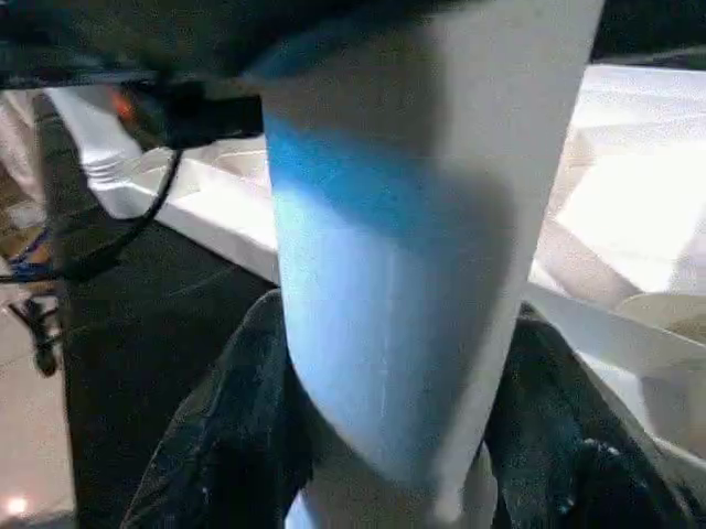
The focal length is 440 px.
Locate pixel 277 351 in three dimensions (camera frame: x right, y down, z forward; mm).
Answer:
(-13, 15, 77)

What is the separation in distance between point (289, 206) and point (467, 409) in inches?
1.79

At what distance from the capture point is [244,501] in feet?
0.21

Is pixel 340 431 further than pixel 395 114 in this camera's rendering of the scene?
Yes

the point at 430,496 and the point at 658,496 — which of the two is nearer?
the point at 658,496

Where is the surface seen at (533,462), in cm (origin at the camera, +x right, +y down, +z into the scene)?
(3.0, 3.2, 7.2)

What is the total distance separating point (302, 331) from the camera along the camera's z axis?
0.237ft

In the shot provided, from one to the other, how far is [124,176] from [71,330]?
0.432ft

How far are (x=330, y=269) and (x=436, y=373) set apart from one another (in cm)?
2.4

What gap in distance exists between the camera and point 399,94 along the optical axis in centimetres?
4.8

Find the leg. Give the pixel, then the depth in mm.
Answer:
(408, 244), 57 mm

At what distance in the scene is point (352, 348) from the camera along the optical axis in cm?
6.8

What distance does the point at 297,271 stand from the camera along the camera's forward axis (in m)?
0.07

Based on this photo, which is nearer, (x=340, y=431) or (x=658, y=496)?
(x=658, y=496)

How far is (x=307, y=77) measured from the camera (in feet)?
0.17

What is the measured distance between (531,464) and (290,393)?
0.04 metres

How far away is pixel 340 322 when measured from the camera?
0.218ft

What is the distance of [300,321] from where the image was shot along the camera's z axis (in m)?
0.07
